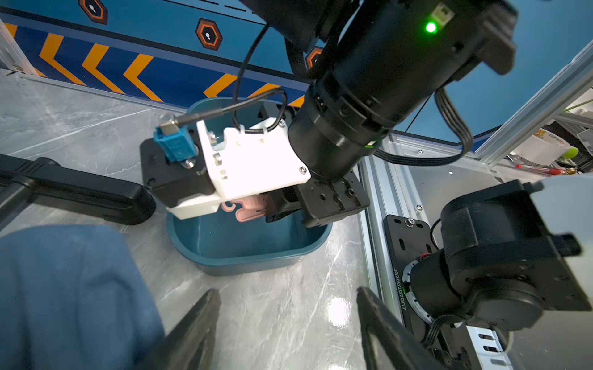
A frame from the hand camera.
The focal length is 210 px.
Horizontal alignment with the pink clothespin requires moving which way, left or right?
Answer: left
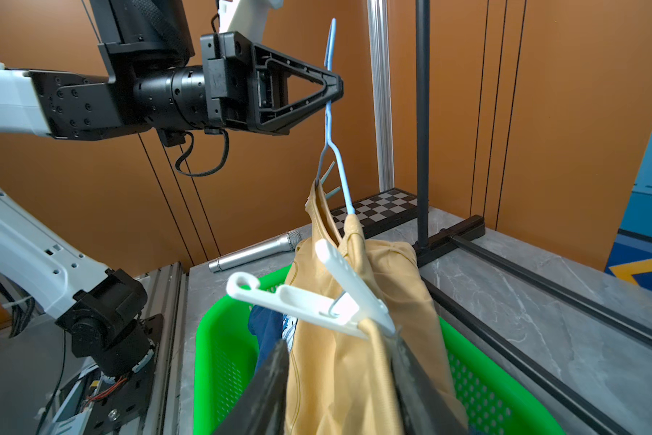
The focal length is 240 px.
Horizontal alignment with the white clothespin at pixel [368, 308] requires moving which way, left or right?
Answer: right
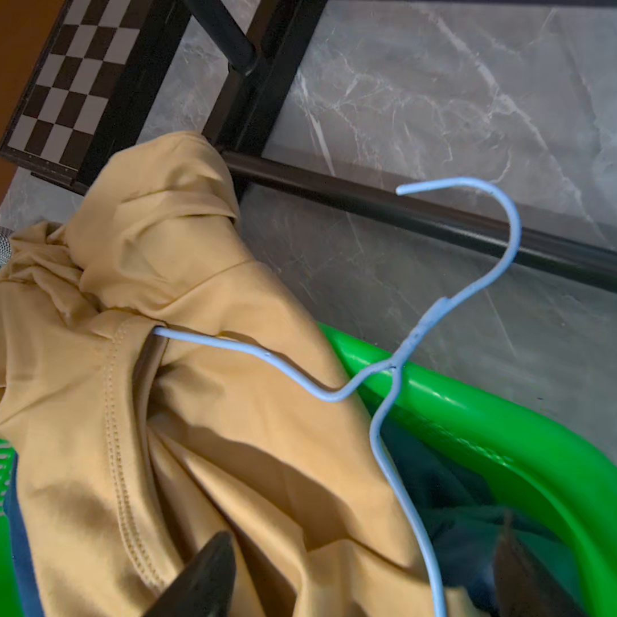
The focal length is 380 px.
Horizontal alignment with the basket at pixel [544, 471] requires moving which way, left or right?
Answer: right
